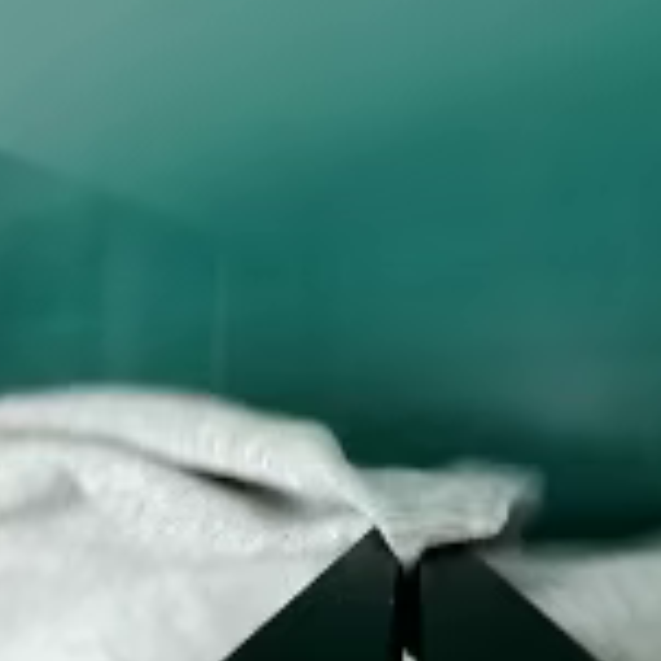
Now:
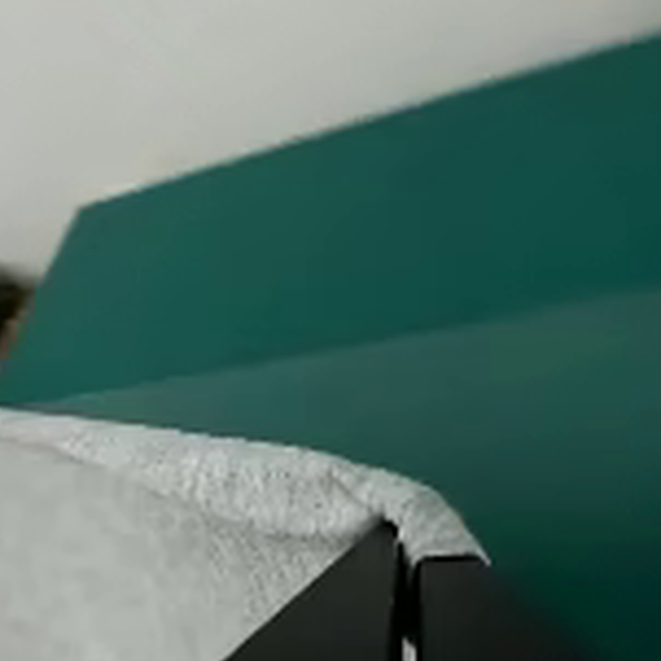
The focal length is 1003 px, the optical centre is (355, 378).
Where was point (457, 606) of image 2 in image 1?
on the gripper
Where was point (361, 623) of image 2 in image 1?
on the gripper
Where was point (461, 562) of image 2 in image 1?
on the gripper
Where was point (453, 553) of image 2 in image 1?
on the gripper
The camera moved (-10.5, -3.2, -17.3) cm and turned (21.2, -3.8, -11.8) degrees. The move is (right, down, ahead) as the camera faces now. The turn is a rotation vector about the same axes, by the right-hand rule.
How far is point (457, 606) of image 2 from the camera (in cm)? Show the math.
Match in image 1: it moves with the camera, so can't triangulate
Estimated depth ≈ 15.0 cm
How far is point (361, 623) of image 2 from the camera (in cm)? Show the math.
Match in image 1: it moves with the camera, so can't triangulate
Estimated depth ≈ 14.5 cm
